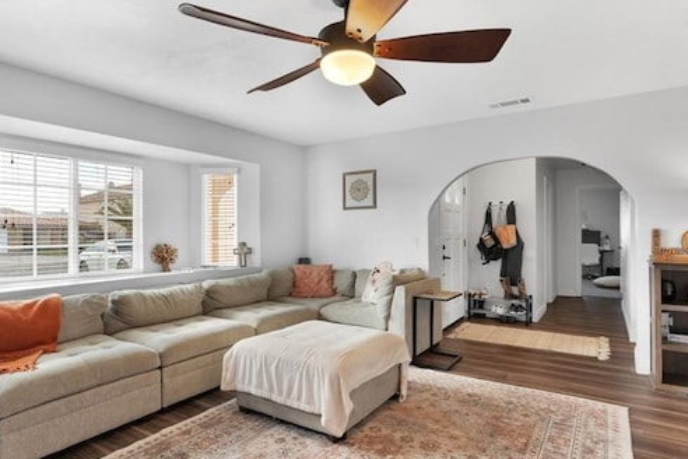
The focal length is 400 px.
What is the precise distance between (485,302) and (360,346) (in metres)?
4.08

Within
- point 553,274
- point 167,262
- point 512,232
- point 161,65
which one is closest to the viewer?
point 161,65

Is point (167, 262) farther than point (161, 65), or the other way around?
point (167, 262)

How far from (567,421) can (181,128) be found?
435 cm

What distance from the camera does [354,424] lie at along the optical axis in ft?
8.91

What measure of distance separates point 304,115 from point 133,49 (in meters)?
1.88

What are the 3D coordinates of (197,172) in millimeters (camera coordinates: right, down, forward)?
(-1888, -730, 5215)

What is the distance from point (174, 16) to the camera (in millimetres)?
2367

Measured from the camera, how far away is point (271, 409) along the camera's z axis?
284cm

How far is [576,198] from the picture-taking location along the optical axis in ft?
25.4

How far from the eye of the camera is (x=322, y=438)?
103 inches

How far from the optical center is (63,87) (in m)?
3.33

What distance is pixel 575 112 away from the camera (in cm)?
397

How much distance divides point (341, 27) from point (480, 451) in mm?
2526

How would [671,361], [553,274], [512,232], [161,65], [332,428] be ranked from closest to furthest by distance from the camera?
[332,428]
[161,65]
[671,361]
[512,232]
[553,274]

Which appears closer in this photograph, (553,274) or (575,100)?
(575,100)

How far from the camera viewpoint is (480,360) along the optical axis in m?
4.18

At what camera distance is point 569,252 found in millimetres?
7880

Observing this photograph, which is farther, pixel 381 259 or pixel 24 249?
pixel 381 259

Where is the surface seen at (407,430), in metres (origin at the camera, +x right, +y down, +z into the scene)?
(0.43, 1.36, 2.71)

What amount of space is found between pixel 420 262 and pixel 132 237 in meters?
3.39

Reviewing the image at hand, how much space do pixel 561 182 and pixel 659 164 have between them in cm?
454

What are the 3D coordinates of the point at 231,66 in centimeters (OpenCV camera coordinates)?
(-85, -124, 307)
